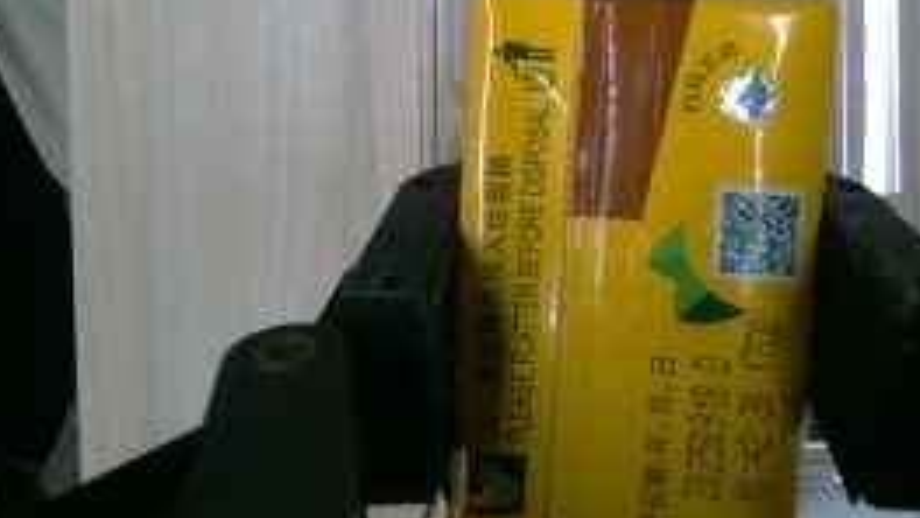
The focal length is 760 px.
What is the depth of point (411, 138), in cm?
19.5
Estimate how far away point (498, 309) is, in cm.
7.2
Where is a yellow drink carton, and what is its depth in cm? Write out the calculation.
Location: (641, 271)
Edges: (462, 265), (808, 288)
Apparent size = √((808 − 462)² + (288 − 265)²) = 347 px
Real size ≈ 3.3 cm
Depth = focal length × real size / apparent size = 760 × 3.3 / 347 = 7.2 cm
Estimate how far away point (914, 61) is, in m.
0.193
